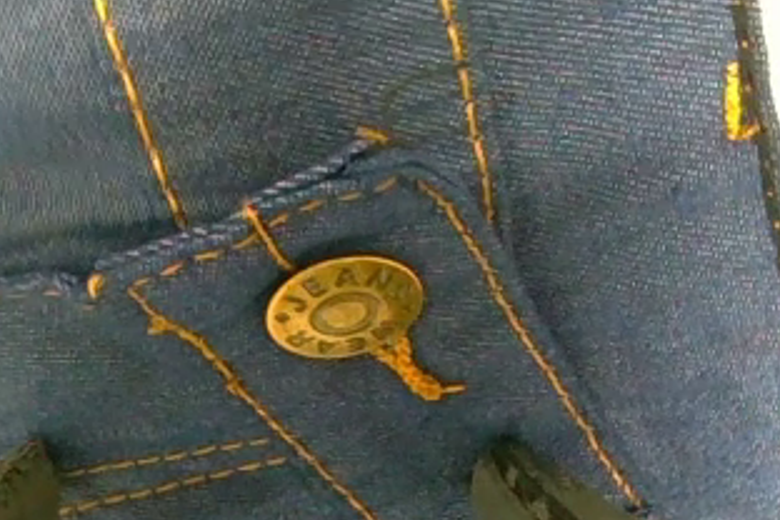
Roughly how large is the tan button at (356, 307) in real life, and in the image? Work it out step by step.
True size: about 2.0 cm
Edge pixels: (268, 307), (423, 307)
Size in pixels = 423 - 268 = 155 px
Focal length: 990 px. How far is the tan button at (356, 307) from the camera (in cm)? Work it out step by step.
Depth = focal length * true size / size in pixels = 990 * 2.0 / 155 = 12.8 cm
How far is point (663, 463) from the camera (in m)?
0.14
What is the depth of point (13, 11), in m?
0.11
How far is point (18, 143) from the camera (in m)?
0.12
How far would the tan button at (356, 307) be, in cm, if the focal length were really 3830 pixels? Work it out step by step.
Depth = focal length * true size / size in pixels = 3830 * 2.0 / 155 = 49.4 cm
